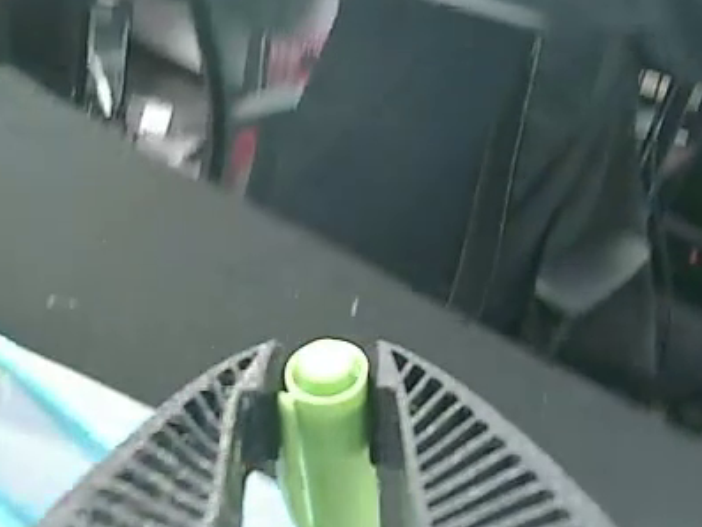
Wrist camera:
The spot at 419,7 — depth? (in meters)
0.663 meters

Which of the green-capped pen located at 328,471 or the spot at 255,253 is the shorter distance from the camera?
The green-capped pen located at 328,471

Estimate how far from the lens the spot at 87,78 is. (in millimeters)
2061 millimeters

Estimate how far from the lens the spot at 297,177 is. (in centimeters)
83.8 centimeters

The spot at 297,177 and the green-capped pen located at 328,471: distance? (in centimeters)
71.8 centimeters

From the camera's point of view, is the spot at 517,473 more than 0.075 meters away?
Yes

